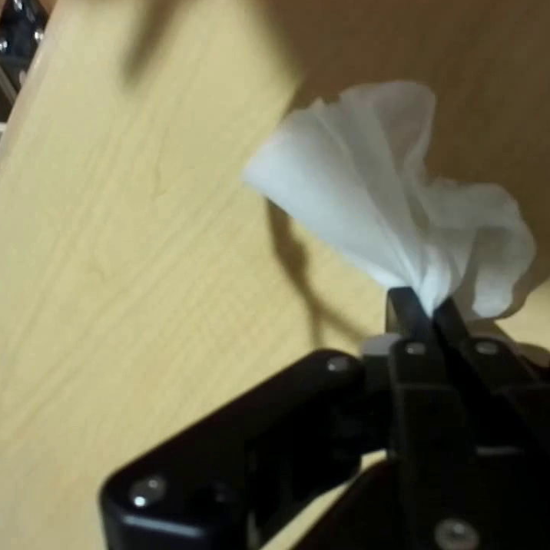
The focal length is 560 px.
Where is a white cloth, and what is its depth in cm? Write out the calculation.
Position in the image: (432, 233)
Edge pixels: (304, 109), (519, 277)
Span in the image = sqrt((519 - 304)^2 + (277 - 109)^2) = 273 px
True span ≈ 7.8 cm
Distance = focal length * true span / span in the image = 560 * 7.8 / 273 = 16.0 cm
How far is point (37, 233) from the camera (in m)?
0.328
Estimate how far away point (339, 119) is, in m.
0.159
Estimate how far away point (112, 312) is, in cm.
29.4
